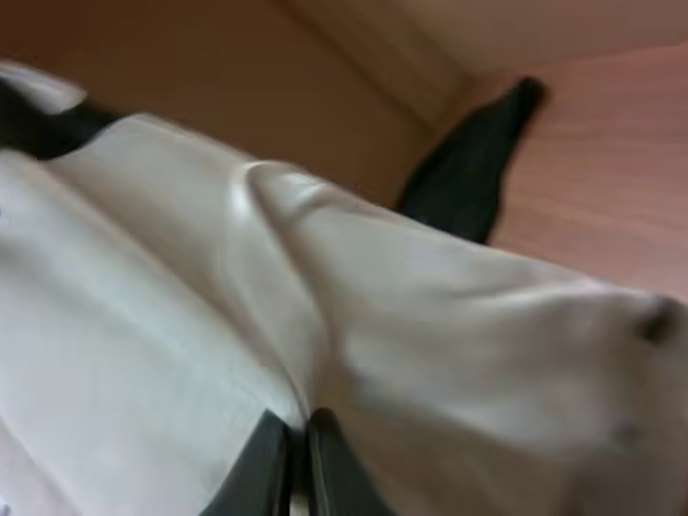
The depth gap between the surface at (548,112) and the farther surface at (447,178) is 4 in.
